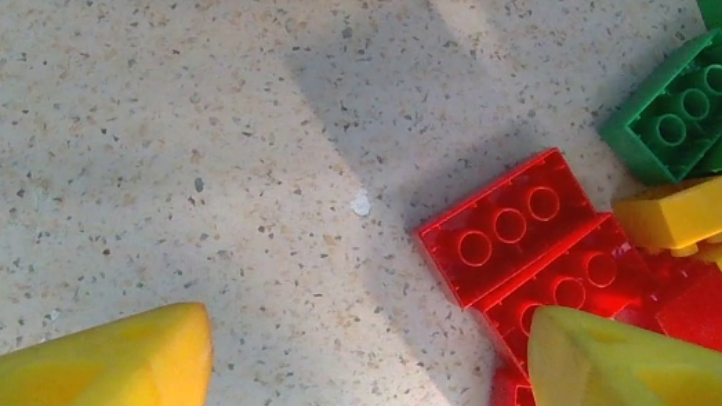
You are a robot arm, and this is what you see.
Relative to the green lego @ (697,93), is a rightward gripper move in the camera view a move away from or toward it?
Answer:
toward
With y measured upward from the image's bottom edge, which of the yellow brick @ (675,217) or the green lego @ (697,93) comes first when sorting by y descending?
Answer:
the green lego
